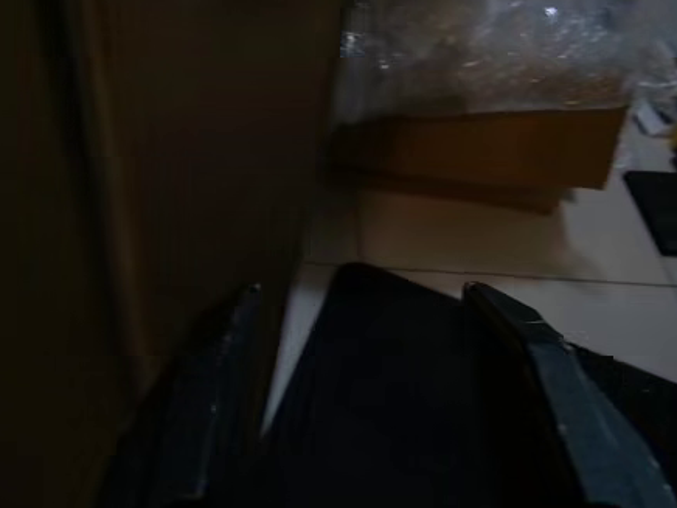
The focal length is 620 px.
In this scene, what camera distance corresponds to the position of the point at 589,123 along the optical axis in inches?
37.12

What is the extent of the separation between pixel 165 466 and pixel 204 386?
0.043 ft

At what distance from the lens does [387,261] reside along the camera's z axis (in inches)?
41.35

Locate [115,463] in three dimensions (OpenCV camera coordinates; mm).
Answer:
(-28, 26, 77)

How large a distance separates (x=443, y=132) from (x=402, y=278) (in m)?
0.251

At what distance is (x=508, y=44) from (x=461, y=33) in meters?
0.068

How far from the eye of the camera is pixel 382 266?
1.044m

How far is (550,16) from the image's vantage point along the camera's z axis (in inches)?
33.76

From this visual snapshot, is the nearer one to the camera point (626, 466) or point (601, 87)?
point (626, 466)

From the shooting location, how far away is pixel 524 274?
1.096 m

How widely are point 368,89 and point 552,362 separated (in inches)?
30.68

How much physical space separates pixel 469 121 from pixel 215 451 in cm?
88.9

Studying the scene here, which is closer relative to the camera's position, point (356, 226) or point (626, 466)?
point (626, 466)

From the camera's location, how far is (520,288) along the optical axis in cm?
107.7

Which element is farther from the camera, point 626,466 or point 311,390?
point 311,390

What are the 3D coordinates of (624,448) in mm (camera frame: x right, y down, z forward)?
(32, 22, 71)

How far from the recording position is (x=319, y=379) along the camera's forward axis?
35.29 inches

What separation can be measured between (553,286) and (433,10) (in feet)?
1.751

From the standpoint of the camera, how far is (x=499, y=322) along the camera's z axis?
0.097m

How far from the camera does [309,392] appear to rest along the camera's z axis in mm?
882

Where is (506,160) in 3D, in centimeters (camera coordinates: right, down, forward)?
(26.0, -14.4, 96.4)
